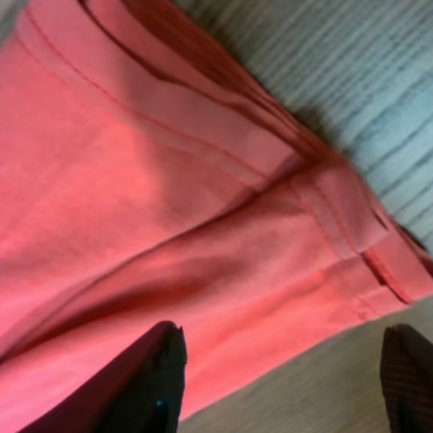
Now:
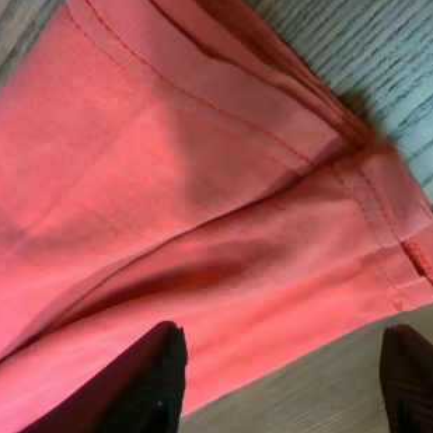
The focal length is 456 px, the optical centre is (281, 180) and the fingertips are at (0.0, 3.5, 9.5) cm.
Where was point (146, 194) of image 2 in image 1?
[105, 215]
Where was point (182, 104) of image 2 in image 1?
[137, 126]
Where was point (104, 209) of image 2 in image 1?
[63, 231]
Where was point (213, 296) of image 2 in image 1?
[177, 313]
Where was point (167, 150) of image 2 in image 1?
[124, 171]
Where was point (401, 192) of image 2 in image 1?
[354, 206]
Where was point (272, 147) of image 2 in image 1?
[229, 165]
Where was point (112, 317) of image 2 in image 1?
[77, 338]
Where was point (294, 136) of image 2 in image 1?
[250, 154]
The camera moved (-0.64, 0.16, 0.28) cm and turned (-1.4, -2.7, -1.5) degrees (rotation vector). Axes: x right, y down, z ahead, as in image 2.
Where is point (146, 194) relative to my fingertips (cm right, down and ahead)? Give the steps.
In image 1: (105, 215)
Lens distortion: small
Corrected for the turn = (105, 215) rotated by (1.4, 2.7, 1.5) degrees = (129, 199)
Disparity in x = 129 − 146 = -17 px
Pixels from centre = 129 − 281 = -152 px
Depth = (focal length × move right − pixels from centre × move ahead) ÷ disparity = (456 × (-0.64) − (-152) × 0.28) ÷ (-17) = (-291.84 − (-42.56)) ÷ (-17) = -249.28 ÷ (-17) = 14.7 cm
Right of the camera = (x − centre x) × depth ÷ focal length = (146 − 281) × 14.7 ÷ 456 = -4.4 cm
Down from the camera = (y − centre y) × depth ÷ focal length = (194 − 180) × 14.7 ÷ 456 = 0.5 cm
Offset = (right, down, depth) − fingertips = (-4.4, 0.5, 14.7) − (0.0, 3.5, 9.5) = (-4.4, -3.0, 5.2) cm
Between the fingers? no
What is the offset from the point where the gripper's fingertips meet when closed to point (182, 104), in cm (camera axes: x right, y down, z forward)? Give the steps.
In image 1: (137, 126)
Lens distortion: small
Corrected for the turn = (137, 126) rotated by (1.4, 2.7, 1.5) degrees = (161, 112)
Disparity in x = 161 − 182 = -21 px
Pixels from centre = 161 − 281 = -120 px
Depth = (focal length × move right − pixels from centre × move ahead) ÷ disparity = (456 × (-0.64) − (-120) × 0.28) ÷ (-21) = (-291.84 − (-33.6)) ÷ (-21) = -258.24 ÷ (-21) = 12.3 cm
Right of the camera = (x − centre x) × depth ÷ focal length = (182 − 281) × 12.3 ÷ 456 = -2.7 cm
Down from the camera = (y − centre y) × depth ÷ focal length = (104 − 180) × 12.3 ÷ 456 = -2.1 cm
Offset = (right, down, depth) − fingertips = (-2.7, -2.1, 12.3) − (0.0, 3.5, 9.5) = (-2.7, -5.6, 2.8) cm
Between the fingers? no
